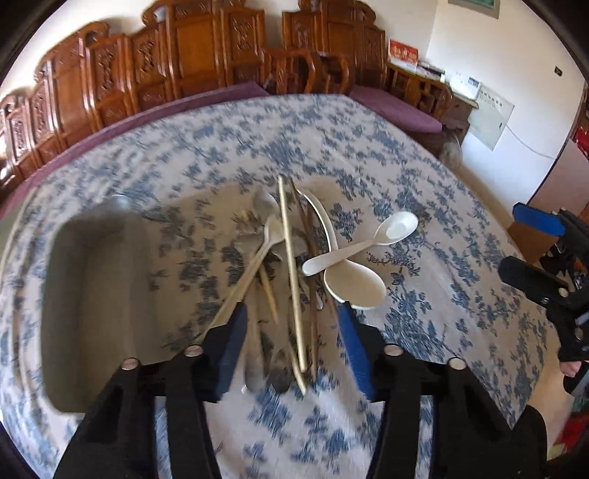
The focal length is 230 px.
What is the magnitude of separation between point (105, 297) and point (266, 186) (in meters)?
0.23

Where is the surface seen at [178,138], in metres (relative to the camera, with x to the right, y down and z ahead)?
(-0.222, -0.215, 0.355)

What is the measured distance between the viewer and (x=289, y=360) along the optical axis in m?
0.17

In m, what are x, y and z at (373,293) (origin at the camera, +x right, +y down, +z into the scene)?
(0.067, 0.036, 0.182)

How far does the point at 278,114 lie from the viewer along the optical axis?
16.83 inches

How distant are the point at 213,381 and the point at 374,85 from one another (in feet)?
5.37

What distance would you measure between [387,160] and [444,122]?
3.776 ft

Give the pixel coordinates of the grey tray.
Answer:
(92, 295)

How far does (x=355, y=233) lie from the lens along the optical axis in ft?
0.81

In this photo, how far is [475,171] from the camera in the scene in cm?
123.5

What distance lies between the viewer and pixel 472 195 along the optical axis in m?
0.33

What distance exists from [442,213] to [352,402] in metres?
0.29

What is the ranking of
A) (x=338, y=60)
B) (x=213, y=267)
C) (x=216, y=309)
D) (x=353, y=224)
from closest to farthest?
(x=216, y=309)
(x=213, y=267)
(x=353, y=224)
(x=338, y=60)

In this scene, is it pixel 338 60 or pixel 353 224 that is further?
pixel 338 60

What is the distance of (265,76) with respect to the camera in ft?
2.86

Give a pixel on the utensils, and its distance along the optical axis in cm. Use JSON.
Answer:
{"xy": [295, 273], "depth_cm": 19.6}

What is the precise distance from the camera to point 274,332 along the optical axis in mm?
178

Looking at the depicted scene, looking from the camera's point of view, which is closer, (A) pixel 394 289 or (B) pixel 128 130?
(A) pixel 394 289

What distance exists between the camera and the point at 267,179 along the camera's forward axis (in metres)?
0.29
